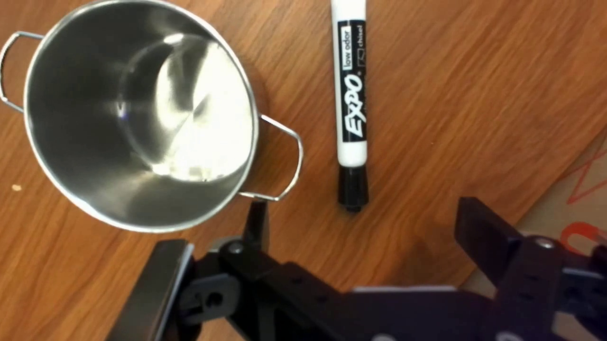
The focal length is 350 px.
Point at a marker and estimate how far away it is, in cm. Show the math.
Pixel: (348, 153)
Edges: (336, 106), (365, 105)
Span in pixels = √((365 − 336)² + (106 − 105)²) = 29 px
True span ≈ 1.6 cm
Depth = focal length × true span / span in pixels = 350 × 1.6 / 29 = 19.3 cm
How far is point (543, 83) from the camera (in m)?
0.199
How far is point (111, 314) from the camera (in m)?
0.237
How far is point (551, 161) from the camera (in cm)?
20.8
